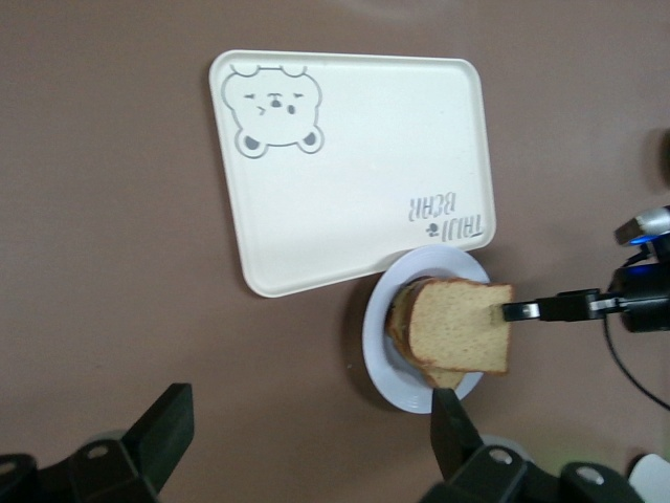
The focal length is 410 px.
Find the true width of the cream bear tray near (357, 167). Answer in m. Leave out the unit.
Answer: 0.268
The plate near (399, 381) from the cream bear tray near (357, 167), distance? Answer in m. Leave out the unit.
Answer: 0.276
